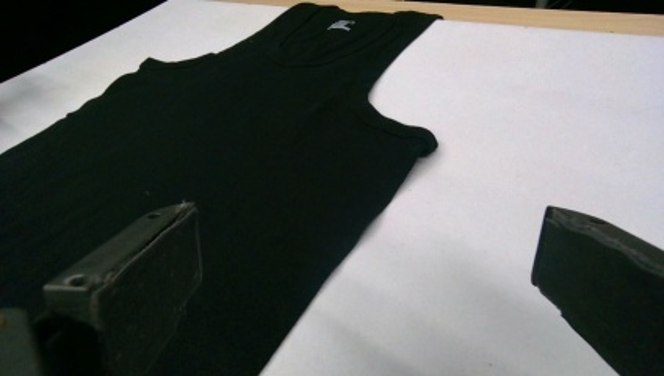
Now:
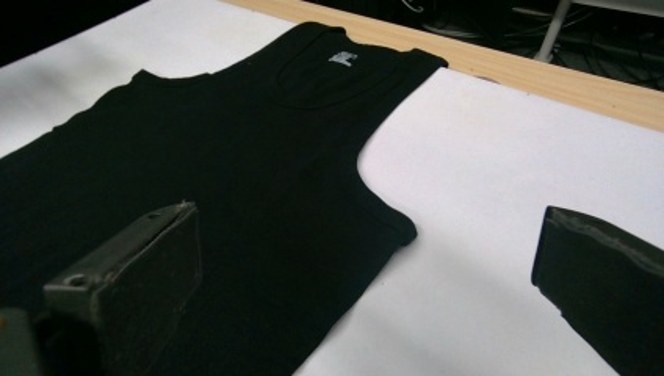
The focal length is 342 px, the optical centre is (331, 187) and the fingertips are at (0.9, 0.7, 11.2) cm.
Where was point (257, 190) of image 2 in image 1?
[271, 132]
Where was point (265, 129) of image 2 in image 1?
[273, 86]
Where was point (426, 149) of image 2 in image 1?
[435, 80]
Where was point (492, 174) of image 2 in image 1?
[502, 91]
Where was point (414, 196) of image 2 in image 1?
[429, 117]
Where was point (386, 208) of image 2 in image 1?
[404, 127]
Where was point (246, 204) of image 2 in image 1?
[262, 145]
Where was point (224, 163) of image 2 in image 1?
[236, 117]
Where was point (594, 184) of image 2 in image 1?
[605, 85]
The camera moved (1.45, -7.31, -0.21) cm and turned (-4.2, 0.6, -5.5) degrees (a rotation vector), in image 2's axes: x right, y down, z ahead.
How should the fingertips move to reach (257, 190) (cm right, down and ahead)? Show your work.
Match in image 1: (271, 132)
Lens distortion: small
Corrected for the turn = (271, 132) rotated by (4.2, -0.6, 5.5) degrees = (273, 100)
Shift in y = 100 - 190 = -90 px
Pixels from centre = 100 - 187 = -87 px
Depth = (focal length * move down - pixels from centre * move ahead) / shift = (342 * (-7.31) - (-87) * (-0.21)) / (-90) = (-2500.02 - 18.27) / (-90) = -2518.29 / (-90) = 28.0 cm
Right of the camera = (x - centre x) * depth / focal length = (257 - 331) * 28.0 / 342 = -6.1 cm
Down from the camera = (y - centre y) * depth / focal length = (190 - 187) * 28.0 / 342 = 0.2 cm
From the fingertips = (right, down, depth) - fingertips = (-6.1, 0.2, 28.0) - (0.9, 0.7, 11.2) = (-7.0, -0.5, 16.8) cm
Would closing now pinch that exact spot? no
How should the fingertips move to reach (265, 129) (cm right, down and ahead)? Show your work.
Match in image 1: (273, 86)
Lens distortion: small
Corrected for the turn = (273, 86) rotated by (4.2, -0.6, 5.5) degrees = (279, 52)
Shift in y = 52 - 129 = -77 px
Pixels from centre = 52 - 187 = -135 px
Depth = (focal length * move down - pixels from centre * move ahead) / shift = (342 * (-7.31) - (-135) * (-0.21)) / (-77) = (-2500.02 - 28.35) / (-77) = -2528.37 / (-77) = 32.8 cm
Right of the camera = (x - centre x) * depth / focal length = (265 - 331) * 32.8 / 342 = -6.3 cm
Down from the camera = (y - centre y) * depth / focal length = (129 - 187) * 32.8 / 342 = -5.6 cm
From the fingertips = (right, down, depth) - fingertips = (-6.3, -5.6, 32.8) - (0.9, 0.7, 11.2) = (-7.2, -6.3, 21.6) cm
Would closing now pinch that exact spot? no
